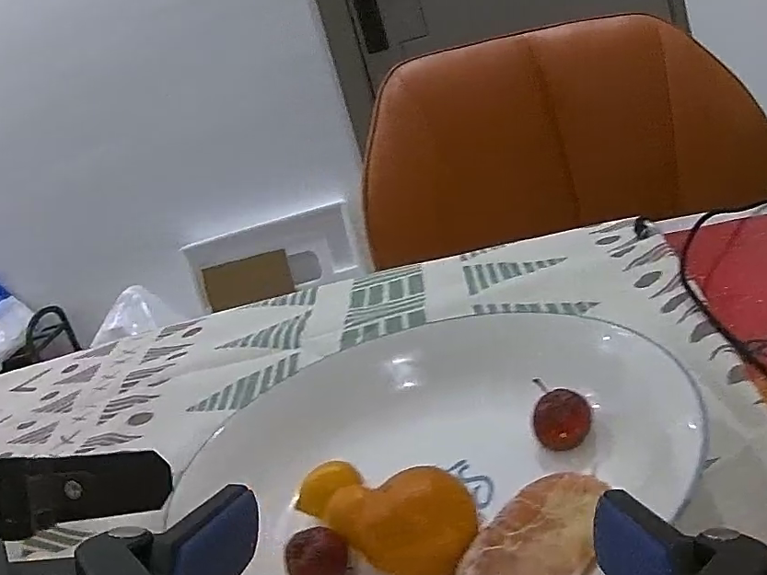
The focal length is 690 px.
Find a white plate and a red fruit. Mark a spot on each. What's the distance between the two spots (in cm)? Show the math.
White plate: pixel (446, 392), depth ≈ 32.4 cm
Red fruit: pixel (318, 558), depth ≈ 22.6 cm
Offset across the image ≈ 6.8 cm
Depth offset = 32.4 − 22.6 = 9.8 cm
Distance = √(offset across the image² + depth offset²) = √(6.8² + 9.8²) = 11.9 cm
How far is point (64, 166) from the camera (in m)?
1.697
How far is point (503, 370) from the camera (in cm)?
31.8
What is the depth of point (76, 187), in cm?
172.3
